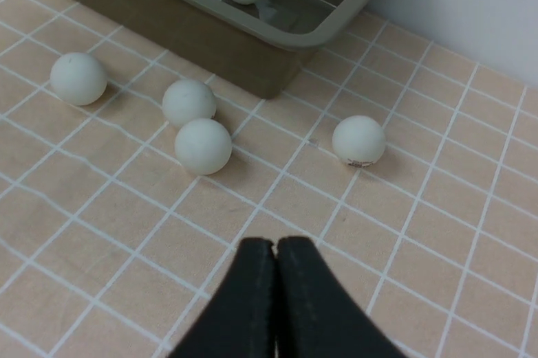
The true width of the ball located at 78,77 is 4 centimetres.
